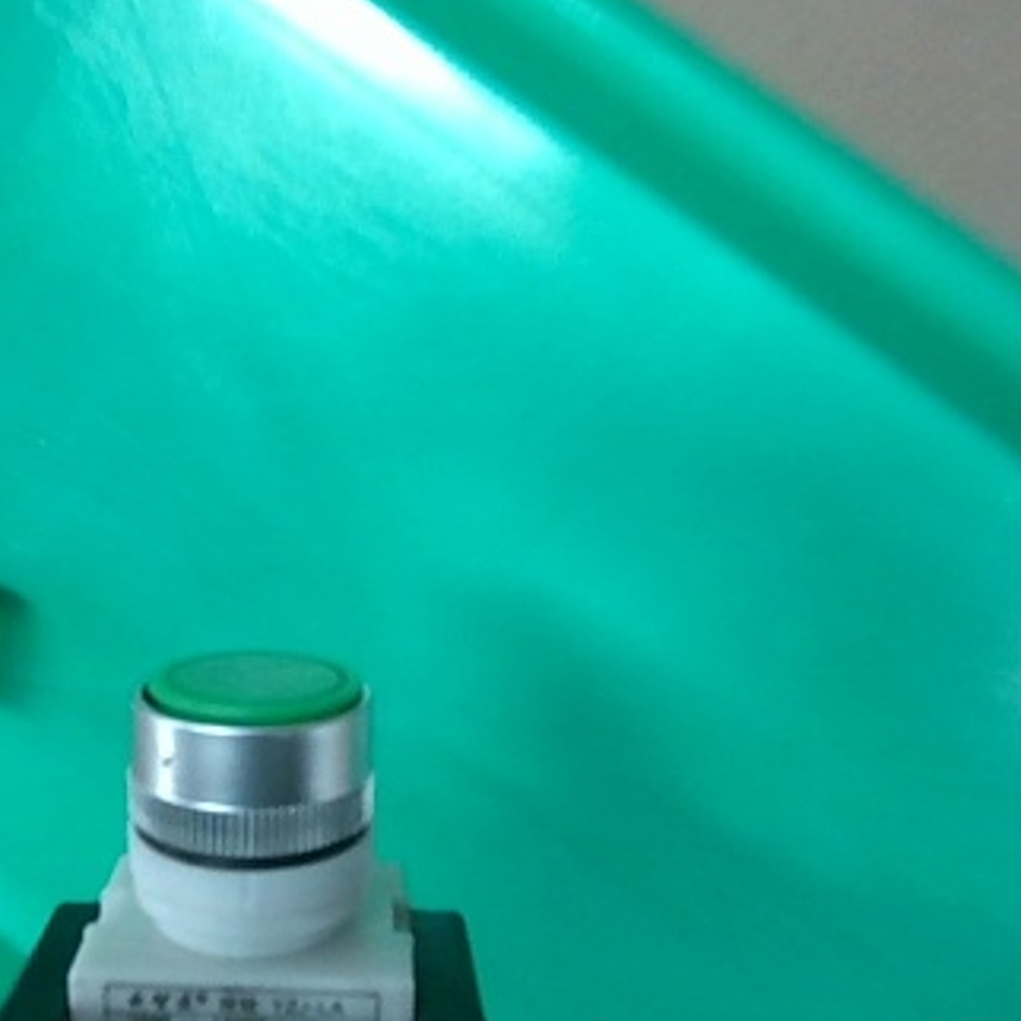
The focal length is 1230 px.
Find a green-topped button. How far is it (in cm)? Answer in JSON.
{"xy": [214, 689], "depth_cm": 14.0}
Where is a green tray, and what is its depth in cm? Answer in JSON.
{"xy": [191, 217], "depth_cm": 22.9}
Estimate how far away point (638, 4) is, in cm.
20.1
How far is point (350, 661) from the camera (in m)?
0.245
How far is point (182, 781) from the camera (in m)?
0.132
